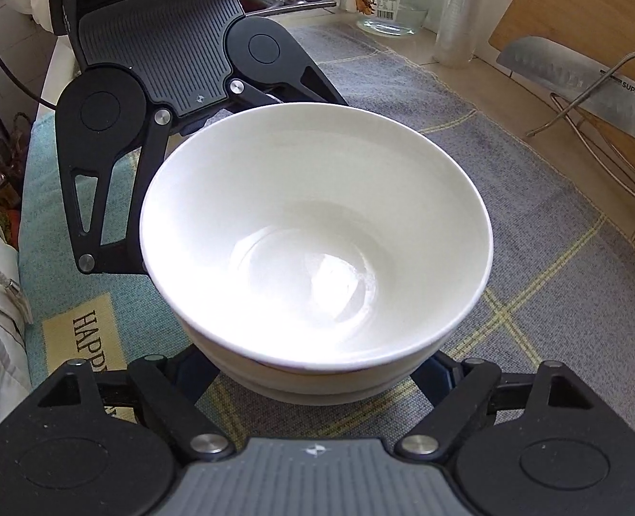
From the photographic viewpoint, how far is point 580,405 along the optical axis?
0.210 feet

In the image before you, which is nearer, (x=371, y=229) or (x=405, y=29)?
(x=371, y=229)

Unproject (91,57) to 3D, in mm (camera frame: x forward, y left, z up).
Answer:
(112, 97, 86)

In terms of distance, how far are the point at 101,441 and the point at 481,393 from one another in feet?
0.269

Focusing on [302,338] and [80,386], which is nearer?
[80,386]

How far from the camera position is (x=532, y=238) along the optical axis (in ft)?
0.727

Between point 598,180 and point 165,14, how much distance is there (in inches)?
14.74

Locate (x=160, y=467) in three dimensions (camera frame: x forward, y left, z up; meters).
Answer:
(0.047, 0.026, -0.035)

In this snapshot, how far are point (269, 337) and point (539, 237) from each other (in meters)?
0.209

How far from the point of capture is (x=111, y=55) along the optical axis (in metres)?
0.117

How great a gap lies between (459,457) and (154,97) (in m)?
0.163

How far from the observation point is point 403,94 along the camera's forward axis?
30.3 centimetres

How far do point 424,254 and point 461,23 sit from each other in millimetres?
362

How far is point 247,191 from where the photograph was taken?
0.133 metres

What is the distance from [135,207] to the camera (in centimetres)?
13.3

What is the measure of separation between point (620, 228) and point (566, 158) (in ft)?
0.292

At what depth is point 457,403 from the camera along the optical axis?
7.0cm

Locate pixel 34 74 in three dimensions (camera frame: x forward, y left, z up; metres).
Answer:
(1.277, 1.536, 0.997)

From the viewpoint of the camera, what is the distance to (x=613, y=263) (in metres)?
0.211

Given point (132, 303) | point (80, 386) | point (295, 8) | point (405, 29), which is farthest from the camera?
point (295, 8)

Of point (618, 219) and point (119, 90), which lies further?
point (618, 219)

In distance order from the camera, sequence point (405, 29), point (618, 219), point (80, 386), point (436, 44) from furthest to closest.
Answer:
point (405, 29) > point (436, 44) > point (618, 219) > point (80, 386)

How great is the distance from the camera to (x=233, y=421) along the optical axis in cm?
15.4
